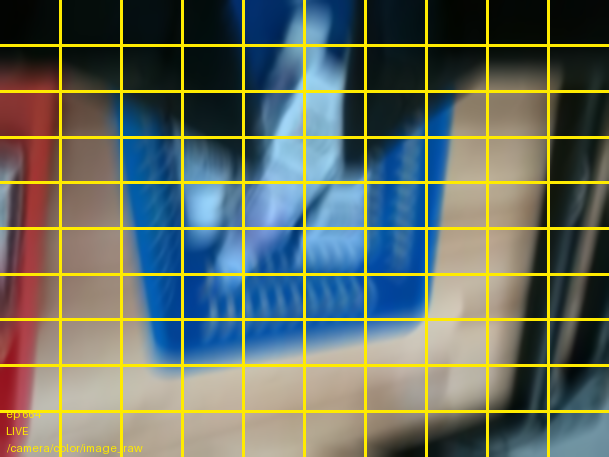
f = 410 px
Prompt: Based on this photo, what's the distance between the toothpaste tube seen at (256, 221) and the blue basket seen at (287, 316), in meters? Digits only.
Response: 0.042

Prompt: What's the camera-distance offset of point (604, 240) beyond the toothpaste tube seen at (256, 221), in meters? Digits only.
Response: 0.090

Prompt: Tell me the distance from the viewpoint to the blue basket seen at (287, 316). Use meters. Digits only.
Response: 0.172

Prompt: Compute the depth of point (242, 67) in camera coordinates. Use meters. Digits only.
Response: 0.093

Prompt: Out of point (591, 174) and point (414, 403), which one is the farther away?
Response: point (414, 403)

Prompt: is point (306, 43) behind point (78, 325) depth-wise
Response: No.

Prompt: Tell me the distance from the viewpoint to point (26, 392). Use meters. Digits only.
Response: 0.146

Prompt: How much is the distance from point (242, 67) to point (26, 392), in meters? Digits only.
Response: 0.132

